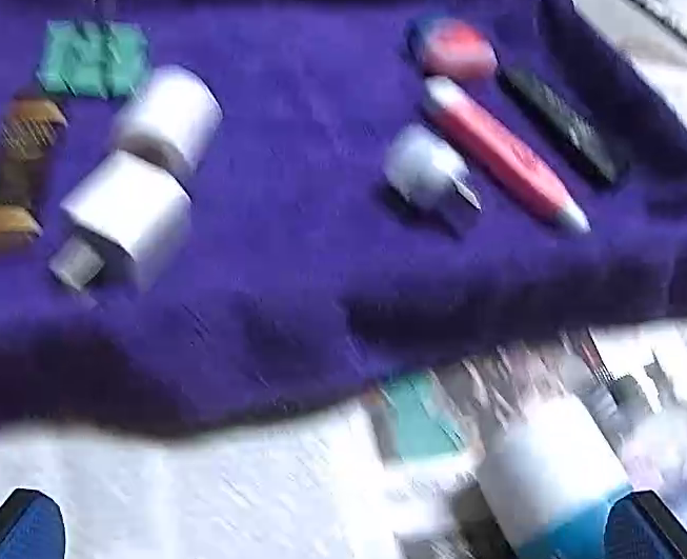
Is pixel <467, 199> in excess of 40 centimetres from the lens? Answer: No.
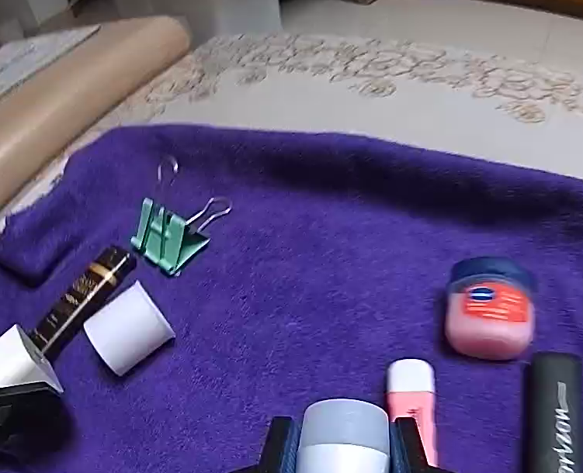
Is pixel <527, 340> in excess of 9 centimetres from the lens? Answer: Yes.
